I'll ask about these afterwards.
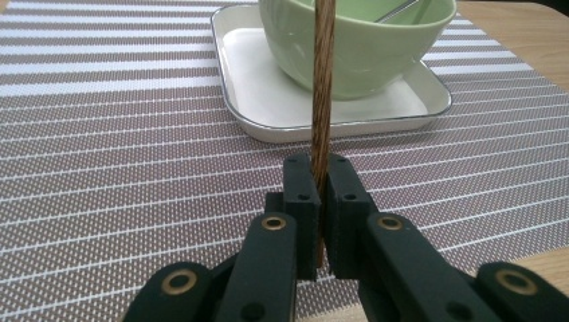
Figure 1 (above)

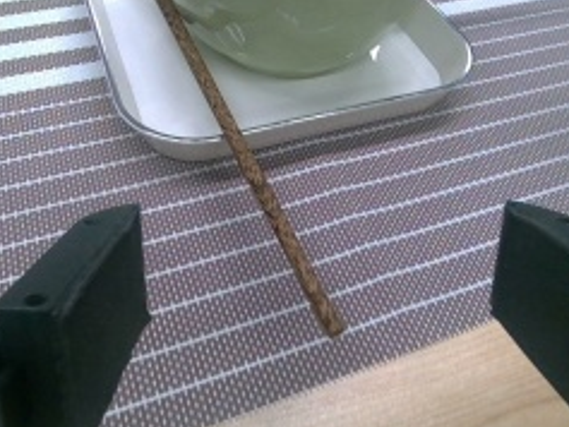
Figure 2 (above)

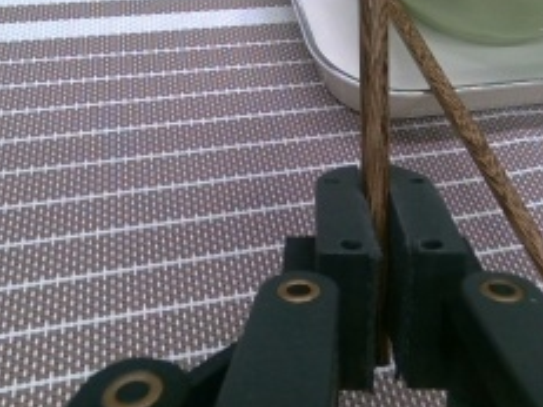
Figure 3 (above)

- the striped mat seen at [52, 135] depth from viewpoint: 6.5 inches
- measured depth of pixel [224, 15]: 8.0 inches
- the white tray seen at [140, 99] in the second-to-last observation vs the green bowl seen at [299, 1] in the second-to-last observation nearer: The green bowl
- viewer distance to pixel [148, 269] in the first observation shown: 4.7 inches
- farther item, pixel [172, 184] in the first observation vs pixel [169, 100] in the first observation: Pixel [169, 100] in the first observation
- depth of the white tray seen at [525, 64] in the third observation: 7.3 inches
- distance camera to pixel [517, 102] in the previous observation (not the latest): 9.3 inches
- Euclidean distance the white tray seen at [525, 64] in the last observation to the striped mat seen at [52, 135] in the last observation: 6.7 inches
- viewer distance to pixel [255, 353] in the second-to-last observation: 6.1 inches
